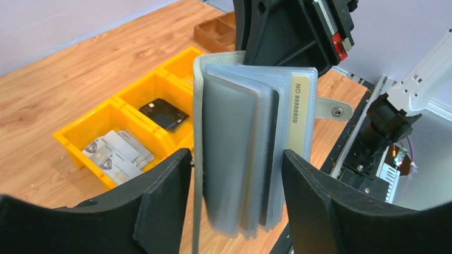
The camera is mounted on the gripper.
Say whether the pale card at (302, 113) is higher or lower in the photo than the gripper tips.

Higher

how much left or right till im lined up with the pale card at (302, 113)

Right: 3.9 centimeters

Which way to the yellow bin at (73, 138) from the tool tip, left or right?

Left

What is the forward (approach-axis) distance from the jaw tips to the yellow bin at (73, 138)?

~18.7 centimeters

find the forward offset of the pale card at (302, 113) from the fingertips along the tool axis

~1.8 centimeters

